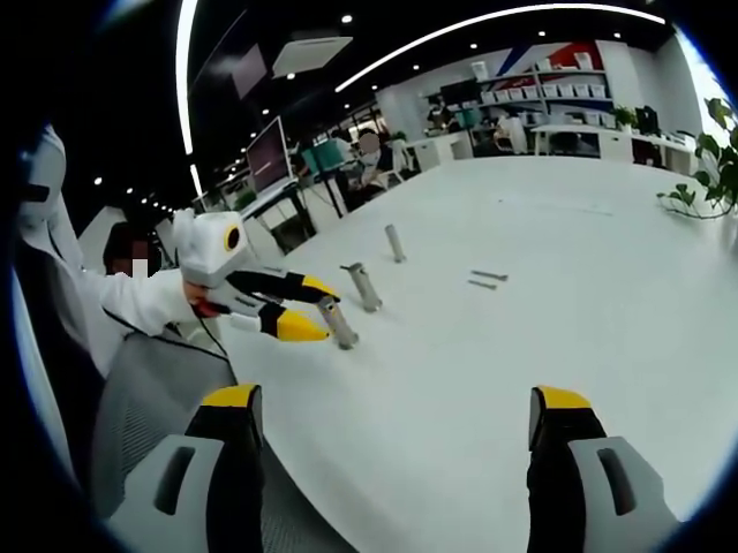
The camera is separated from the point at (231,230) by 204 millimeters.
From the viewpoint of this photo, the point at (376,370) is 234 millimeters away.
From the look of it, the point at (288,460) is 167 millimeters from the camera.
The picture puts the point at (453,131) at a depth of 3794 millimeters.
